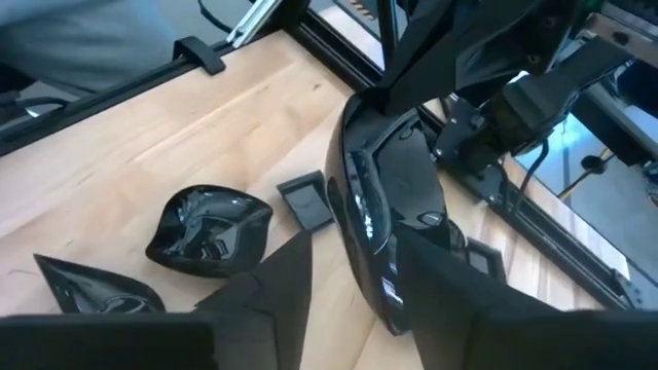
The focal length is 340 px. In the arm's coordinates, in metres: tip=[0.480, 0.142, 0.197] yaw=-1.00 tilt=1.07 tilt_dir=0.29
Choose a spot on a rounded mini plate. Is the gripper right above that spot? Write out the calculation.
Rounded mini plate: pixel (209, 242)
Spot straight below the gripper: (220, 352)
Gap right in the picture ≈ -0.029 m
Gap up in the picture ≈ 0.077 m
Picture right, in the arm's axes = (cos(yaw), sin(yaw)) = (cos(-1.00), sin(-1.00)) = (0.540, -0.841)
Picture up, in the arm's axes = (-sin(yaw), cos(yaw)) = (0.841, 0.540)
Move = gap right · picture right + gap up · picture up = -0.029 · (0.540, -0.841) + 0.077 · (0.841, 0.540) = (0.049, 0.066) m
Target = tip + move = (0.480, 0.142) + (0.049, 0.066) = (0.529, 0.208) m
Length of the move = √(0.049² + 0.066²) = 0.082 m
Lined up (within 0.02 m)? 0.082 ≥ 0.02, so no
